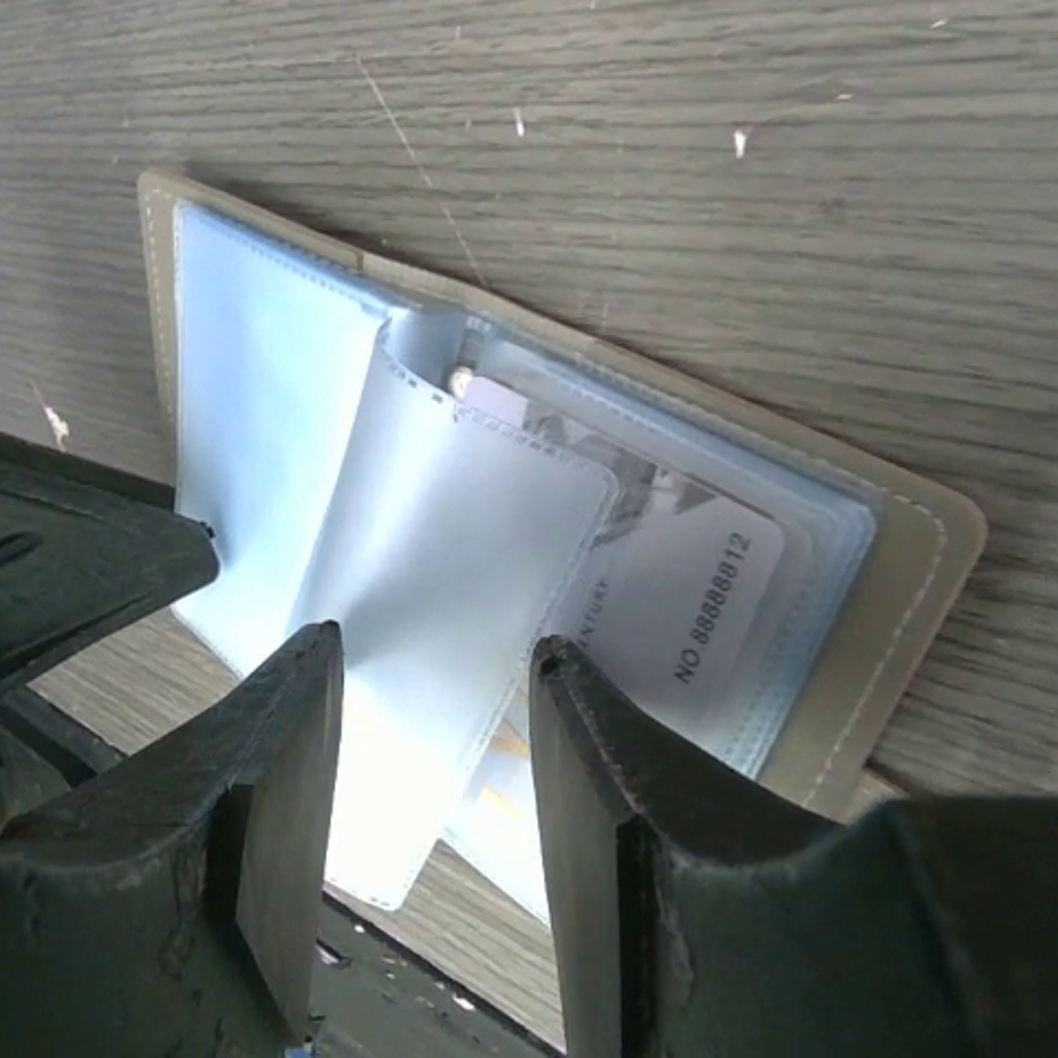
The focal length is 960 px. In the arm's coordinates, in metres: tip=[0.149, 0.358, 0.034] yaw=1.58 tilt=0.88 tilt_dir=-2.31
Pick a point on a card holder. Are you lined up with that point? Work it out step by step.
Card holder: pixel (439, 512)
Spot straight below the gripper: (473, 636)
Offset right in the picture: about -0.006 m
Offset up in the picture: about 0.020 m
Picture right, in the arm's axes = (cos(yaw), sin(yaw)) = (cos(1.58), sin(1.58)) = (-0.009, 1.000)
Picture up, in the arm's axes = (-sin(yaw), cos(yaw)) = (-1.000, -0.009)
Move = offset right * picture right + offset up * picture up = -0.006 * (-0.009, 1.000) + 0.020 * (-1.000, -0.009) = (-0.020, -0.006) m
New position = tip + move = (0.149, 0.358) + (-0.020, -0.006) = (0.129, 0.352) m
Distance to move = sqrt((-0.020)^2 + (-0.006)^2) = 0.021 m
Lined up (within 0.02 m)? 0.021 >= 0.02, so no
